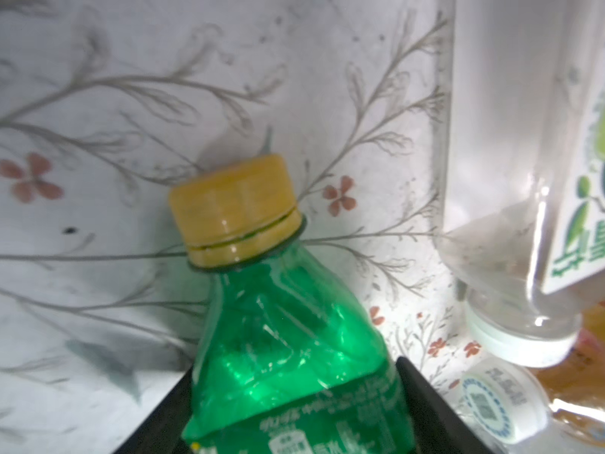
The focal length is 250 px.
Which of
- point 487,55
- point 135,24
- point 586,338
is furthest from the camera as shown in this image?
point 586,338

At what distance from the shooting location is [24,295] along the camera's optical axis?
7.1cm

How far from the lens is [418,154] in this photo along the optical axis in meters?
0.10

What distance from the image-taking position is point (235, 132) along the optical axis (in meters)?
0.07

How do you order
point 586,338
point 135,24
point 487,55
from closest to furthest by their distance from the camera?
point 135,24, point 487,55, point 586,338

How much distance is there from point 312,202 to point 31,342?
0.10 metres

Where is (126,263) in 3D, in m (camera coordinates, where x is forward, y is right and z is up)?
(0.077, -0.053, -0.010)

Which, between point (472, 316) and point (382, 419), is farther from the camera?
point (472, 316)

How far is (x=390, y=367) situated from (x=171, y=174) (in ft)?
0.27

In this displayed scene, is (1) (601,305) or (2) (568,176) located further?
(1) (601,305)

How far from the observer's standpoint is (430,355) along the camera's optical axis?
151 millimetres

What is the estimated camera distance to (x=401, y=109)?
0.298ft

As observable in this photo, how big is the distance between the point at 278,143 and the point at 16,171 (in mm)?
66

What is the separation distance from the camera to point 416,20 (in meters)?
0.08

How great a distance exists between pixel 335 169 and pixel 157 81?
57 mm

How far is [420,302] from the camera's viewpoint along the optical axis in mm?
131

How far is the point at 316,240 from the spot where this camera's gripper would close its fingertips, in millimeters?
47

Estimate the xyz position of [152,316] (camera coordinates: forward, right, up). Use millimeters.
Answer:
(85, -50, -28)

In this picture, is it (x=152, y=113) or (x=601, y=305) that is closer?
(x=152, y=113)

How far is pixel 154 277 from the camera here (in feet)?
0.27

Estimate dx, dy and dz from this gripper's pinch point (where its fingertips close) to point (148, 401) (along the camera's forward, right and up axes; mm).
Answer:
(2, -57, -10)

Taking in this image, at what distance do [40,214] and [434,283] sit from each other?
0.499 ft

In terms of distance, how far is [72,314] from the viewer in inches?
3.02

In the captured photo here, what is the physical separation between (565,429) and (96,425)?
0.21 metres

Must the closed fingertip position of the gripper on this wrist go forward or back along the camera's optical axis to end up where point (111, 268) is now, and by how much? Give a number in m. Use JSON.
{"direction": "back", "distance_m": 0.018}

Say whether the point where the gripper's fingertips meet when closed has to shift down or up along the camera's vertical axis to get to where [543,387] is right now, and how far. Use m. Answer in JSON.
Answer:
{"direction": "down", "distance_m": 0.020}

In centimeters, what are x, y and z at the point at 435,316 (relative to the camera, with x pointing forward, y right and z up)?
(13.9, 7.2, -4.6)
